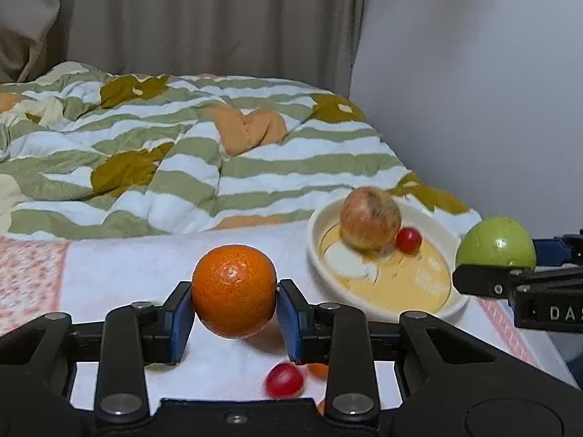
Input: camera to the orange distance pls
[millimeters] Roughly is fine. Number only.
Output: 134
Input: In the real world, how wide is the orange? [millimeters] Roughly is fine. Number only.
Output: 31
